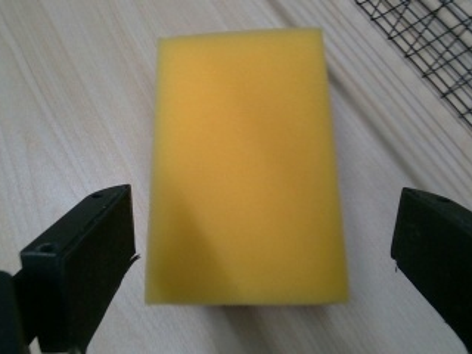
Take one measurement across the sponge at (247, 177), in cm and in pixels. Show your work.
Real size ≈ 10.9 cm
Edges: (247, 31), (247, 304)
Size in pixels = 304 − 31 = 273 px
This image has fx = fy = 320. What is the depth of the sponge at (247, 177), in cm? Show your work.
Depth = focal length × real size ÷ size in pixels = 320 × 10.9 ÷ 273 = 12.8 cm
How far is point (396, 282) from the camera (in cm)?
13.3
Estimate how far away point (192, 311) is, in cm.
13.6
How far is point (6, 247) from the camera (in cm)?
14.9
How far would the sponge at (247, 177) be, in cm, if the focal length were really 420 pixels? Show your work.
Depth = focal length × real size ÷ size in pixels = 420 × 10.9 ÷ 273 = 16.8 cm
